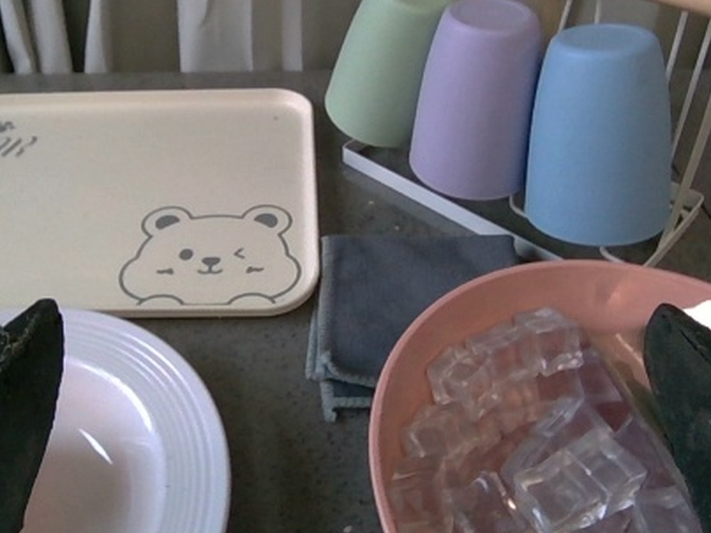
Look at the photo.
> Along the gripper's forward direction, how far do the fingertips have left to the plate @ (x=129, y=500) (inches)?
about 4.7 inches
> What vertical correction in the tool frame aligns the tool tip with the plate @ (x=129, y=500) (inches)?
down by 8.6 inches
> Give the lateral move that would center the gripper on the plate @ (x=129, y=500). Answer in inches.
left by 3.3 inches
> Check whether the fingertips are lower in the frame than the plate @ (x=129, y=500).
no
